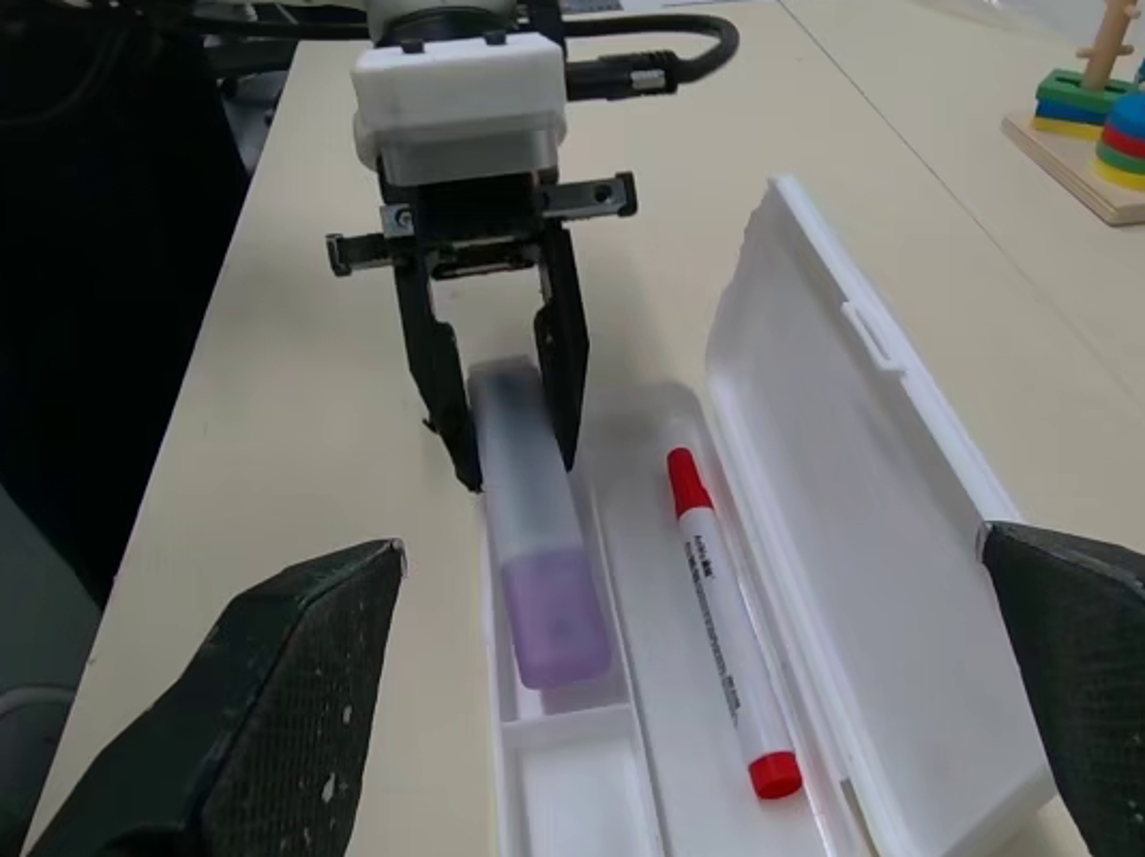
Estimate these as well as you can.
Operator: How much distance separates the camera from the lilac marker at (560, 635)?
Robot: 243 mm.
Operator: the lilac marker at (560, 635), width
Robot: 27 mm.
